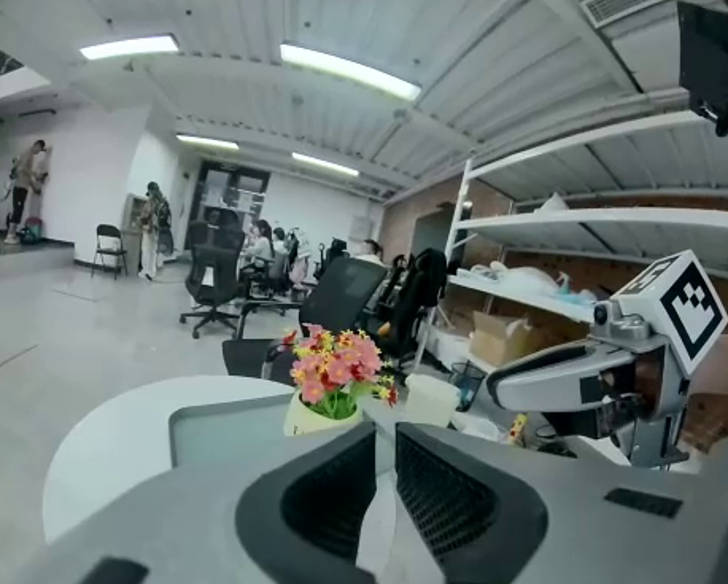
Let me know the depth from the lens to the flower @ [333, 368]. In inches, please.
11.4 in

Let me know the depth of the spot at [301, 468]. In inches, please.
2.5 in

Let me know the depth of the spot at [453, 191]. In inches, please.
127.2 in

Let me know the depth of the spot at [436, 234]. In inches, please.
98.7 in

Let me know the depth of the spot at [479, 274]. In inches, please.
59.1 in

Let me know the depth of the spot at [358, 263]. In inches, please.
47.6 in

